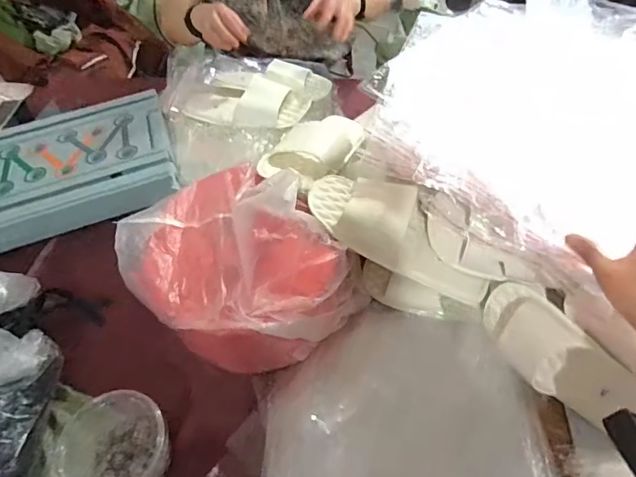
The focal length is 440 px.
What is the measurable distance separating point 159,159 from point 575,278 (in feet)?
2.167

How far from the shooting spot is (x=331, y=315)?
0.551 m

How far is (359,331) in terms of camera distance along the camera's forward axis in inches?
23.54

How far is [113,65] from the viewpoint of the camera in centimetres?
166.6

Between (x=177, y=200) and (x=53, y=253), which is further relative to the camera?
(x=53, y=253)

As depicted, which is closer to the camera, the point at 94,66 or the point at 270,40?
the point at 270,40

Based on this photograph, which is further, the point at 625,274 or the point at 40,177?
the point at 40,177

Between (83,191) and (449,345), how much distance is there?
2.073ft

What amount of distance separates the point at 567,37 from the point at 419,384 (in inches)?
19.89

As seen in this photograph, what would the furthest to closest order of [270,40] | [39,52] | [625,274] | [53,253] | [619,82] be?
1. [39,52]
2. [270,40]
3. [53,253]
4. [619,82]
5. [625,274]

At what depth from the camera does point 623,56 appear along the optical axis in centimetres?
57.1

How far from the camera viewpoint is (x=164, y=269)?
0.555m

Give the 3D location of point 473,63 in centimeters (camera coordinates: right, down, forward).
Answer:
(22.3, -25.1, 62.1)

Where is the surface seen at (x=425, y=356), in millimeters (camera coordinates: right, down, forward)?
(140, 154, 575)

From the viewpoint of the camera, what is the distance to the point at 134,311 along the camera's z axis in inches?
27.05

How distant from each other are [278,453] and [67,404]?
0.283 meters

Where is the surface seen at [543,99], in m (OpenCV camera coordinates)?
(0.316, -0.194, 0.605)

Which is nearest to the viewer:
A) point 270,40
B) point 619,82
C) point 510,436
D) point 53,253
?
point 510,436

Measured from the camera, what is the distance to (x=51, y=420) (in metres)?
0.555

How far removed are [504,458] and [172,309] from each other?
41.2cm

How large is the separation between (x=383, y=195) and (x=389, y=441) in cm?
30.0

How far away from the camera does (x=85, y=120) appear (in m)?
0.861

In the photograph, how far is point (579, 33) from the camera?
0.582 m
